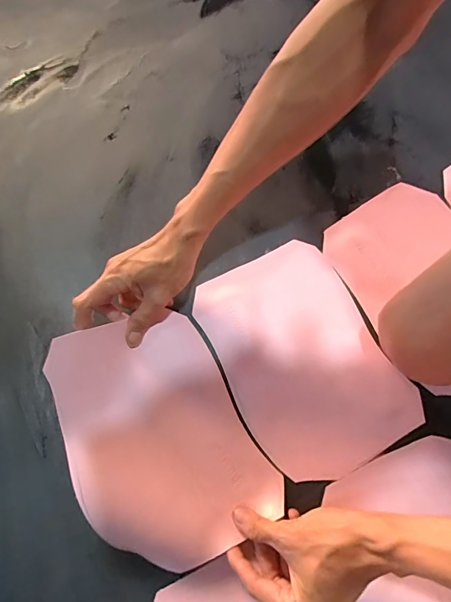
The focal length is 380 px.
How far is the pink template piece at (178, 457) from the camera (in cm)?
40.9
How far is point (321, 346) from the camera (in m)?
0.457
